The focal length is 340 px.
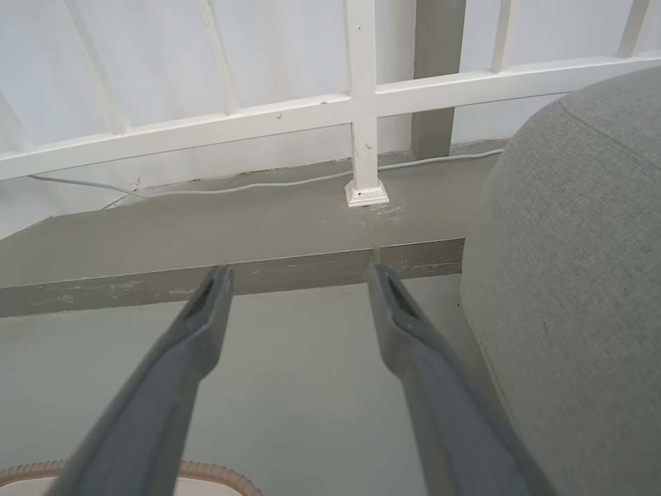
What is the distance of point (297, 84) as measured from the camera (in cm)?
71.8

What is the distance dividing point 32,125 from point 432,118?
90.2cm

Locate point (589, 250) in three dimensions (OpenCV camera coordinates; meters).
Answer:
(0.139, 0.001, 0.198)

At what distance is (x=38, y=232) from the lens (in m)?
0.667

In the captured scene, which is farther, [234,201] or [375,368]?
[234,201]

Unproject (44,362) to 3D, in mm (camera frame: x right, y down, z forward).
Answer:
(-463, 188, 487)

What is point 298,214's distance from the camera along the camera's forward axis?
0.610m

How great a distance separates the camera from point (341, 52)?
688 millimetres

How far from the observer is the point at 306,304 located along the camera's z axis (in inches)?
21.17

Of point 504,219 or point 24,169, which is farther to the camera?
point 24,169

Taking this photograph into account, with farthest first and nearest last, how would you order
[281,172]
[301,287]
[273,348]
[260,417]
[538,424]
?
[281,172]
[301,287]
[273,348]
[260,417]
[538,424]

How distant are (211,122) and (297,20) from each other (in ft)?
0.994

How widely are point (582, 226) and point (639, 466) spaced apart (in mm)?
119

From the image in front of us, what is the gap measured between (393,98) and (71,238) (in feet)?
2.194

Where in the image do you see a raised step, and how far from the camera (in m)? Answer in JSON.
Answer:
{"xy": [191, 233], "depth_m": 0.599}

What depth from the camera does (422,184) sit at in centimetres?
64.5

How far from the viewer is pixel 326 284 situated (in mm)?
557

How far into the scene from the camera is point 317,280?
55.1cm
